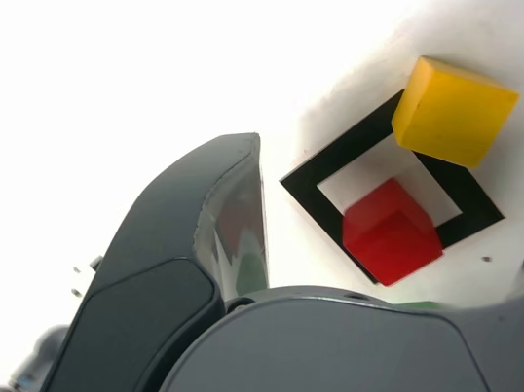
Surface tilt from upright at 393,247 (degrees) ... 85
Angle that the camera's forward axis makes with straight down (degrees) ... 31
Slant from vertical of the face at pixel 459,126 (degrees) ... 88
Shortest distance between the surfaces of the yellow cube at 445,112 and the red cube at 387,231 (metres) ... 0.033
